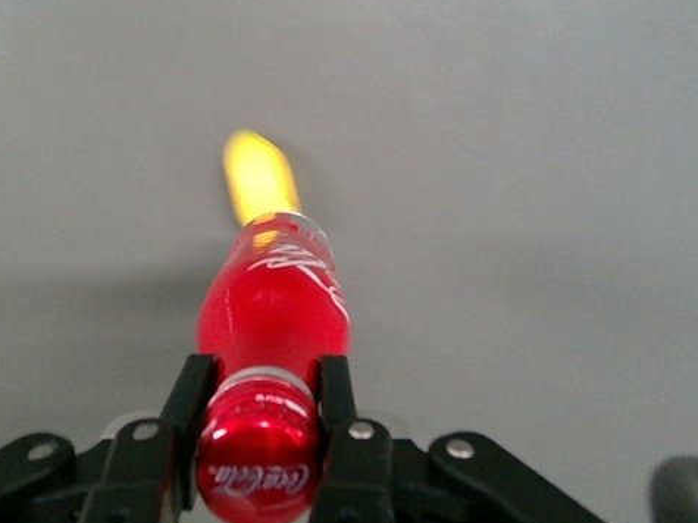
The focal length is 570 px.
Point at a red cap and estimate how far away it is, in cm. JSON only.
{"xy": [256, 453], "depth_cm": 10.7}
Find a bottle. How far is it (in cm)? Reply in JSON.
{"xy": [274, 316], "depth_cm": 14.9}
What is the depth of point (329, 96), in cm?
46.1
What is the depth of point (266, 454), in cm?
10.7
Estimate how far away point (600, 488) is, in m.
0.52
